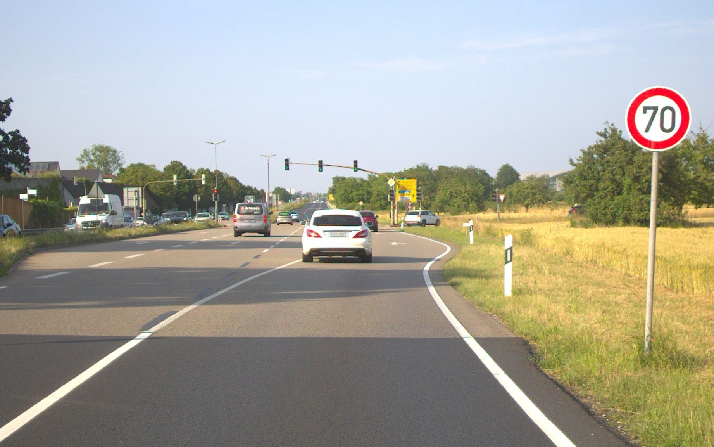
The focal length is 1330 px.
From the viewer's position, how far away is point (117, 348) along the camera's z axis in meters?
14.2

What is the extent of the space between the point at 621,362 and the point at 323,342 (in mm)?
3751

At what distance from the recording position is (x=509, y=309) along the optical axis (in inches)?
750

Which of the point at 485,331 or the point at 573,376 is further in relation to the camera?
the point at 485,331

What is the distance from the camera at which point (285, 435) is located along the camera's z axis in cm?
901

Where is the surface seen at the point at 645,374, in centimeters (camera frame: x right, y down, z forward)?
(255, 132, 1175)

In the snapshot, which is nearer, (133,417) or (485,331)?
(133,417)

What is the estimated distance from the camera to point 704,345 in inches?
561

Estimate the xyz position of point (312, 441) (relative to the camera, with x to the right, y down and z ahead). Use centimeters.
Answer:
(-29, 139, 854)

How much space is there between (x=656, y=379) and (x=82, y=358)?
17.9ft

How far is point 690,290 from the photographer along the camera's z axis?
2586cm

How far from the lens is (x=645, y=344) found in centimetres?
1411

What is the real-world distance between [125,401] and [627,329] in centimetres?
746

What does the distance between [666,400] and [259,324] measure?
7736mm

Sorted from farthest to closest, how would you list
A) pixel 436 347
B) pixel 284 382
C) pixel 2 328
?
1. pixel 2 328
2. pixel 436 347
3. pixel 284 382

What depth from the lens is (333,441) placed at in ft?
28.3

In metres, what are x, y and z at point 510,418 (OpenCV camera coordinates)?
(1.12, 1.40, 9.65)

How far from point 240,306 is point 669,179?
50585mm

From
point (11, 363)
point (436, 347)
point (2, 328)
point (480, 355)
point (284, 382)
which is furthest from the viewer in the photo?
point (2, 328)

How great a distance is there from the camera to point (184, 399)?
10.5m

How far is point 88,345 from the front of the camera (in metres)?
14.3

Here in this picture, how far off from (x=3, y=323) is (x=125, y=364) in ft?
15.2

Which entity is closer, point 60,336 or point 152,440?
point 152,440
